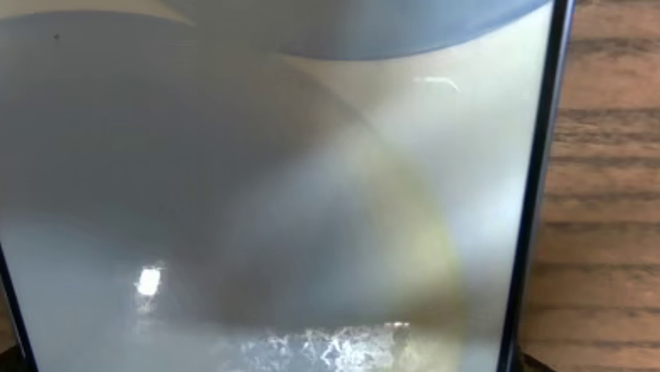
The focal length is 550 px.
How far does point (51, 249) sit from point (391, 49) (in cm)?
5.1

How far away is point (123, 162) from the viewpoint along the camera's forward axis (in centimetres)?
6.6

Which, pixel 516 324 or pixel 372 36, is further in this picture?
pixel 516 324

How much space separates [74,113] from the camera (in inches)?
2.50

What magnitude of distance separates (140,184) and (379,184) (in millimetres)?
30

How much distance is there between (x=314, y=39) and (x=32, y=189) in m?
0.041

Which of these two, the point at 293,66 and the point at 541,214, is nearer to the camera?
the point at 293,66

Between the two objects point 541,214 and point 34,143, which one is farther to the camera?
point 541,214

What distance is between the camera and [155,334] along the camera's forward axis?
0.077 metres

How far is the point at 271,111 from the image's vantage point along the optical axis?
6.5 cm

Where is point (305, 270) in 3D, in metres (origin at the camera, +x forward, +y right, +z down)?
(0.074, -0.003, 0.011)

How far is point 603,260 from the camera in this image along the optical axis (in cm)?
9.0

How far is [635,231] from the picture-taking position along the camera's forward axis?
89 millimetres

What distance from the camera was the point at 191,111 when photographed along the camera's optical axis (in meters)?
0.064

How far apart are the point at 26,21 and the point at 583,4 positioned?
6.9 centimetres

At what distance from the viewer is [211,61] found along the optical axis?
6.2 cm

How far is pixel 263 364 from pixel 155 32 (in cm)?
4.9

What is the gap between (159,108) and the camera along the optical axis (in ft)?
0.209

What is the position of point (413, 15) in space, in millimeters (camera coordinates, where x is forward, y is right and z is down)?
(61, 9, -19)

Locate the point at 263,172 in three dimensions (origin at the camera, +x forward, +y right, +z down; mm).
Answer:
(68, -8, -2)
